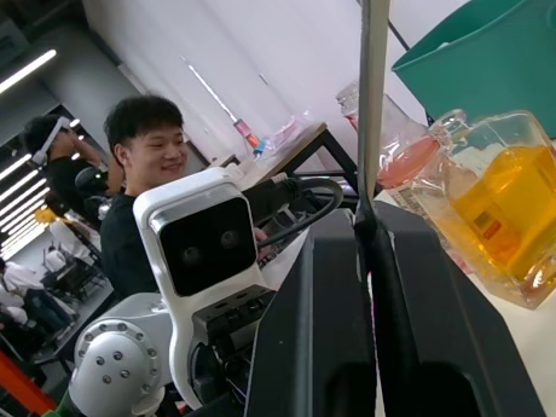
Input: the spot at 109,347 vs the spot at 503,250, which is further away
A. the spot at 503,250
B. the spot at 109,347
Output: A. the spot at 503,250
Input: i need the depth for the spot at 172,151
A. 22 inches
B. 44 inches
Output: B. 44 inches
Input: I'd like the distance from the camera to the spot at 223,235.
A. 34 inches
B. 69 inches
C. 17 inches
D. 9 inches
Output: D. 9 inches
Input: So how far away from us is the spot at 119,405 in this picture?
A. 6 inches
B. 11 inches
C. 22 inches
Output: B. 11 inches
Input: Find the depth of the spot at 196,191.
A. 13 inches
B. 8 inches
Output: B. 8 inches
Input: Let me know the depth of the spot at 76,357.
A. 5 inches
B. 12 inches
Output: B. 12 inches
